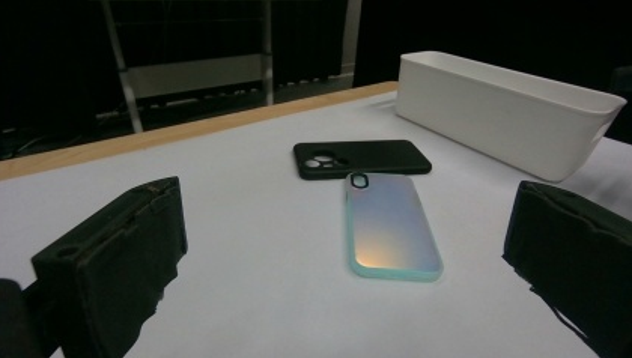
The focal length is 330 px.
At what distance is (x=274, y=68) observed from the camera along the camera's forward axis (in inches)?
96.41

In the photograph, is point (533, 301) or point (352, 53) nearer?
point (533, 301)

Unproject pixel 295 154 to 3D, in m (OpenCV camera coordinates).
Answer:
(-0.025, -0.031, 0.406)

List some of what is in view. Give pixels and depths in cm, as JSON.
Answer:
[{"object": "black case", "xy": [360, 158], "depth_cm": 40.1}, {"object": "white bin", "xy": [509, 112], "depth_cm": 40.0}, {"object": "iridescent pink-to-teal case", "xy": [390, 224], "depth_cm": 30.0}]

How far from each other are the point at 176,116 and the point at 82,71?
2.261 ft

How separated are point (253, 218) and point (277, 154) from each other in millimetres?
130

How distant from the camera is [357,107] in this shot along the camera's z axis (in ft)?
1.887

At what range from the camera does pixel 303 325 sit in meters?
0.221

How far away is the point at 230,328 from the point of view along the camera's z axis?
0.216 meters

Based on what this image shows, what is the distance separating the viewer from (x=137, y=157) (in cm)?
39.5

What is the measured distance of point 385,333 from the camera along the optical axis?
0.720ft

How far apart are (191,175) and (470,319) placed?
30.2 centimetres

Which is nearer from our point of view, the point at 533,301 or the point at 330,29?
the point at 533,301

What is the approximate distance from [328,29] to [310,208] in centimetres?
253.1

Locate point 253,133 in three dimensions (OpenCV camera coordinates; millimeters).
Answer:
(-89, -66, 468)

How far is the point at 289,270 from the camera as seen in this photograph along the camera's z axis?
0.856ft

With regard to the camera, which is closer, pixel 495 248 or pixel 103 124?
pixel 495 248

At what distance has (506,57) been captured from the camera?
99.6cm
